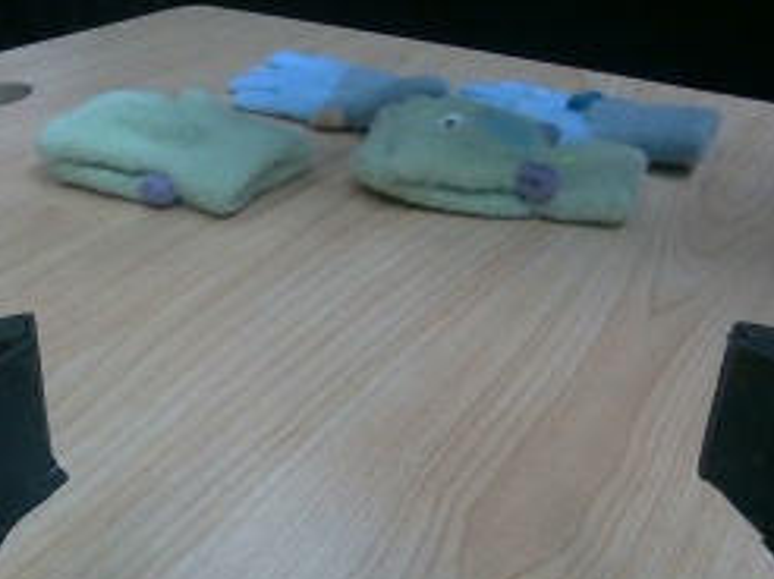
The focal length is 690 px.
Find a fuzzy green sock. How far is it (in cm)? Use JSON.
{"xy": [155, 149], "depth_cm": 29.0}
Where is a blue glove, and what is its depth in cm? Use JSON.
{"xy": [322, 92], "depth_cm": 37.2}
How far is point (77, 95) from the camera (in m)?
0.410
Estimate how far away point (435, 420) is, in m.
0.184
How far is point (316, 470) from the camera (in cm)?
17.0
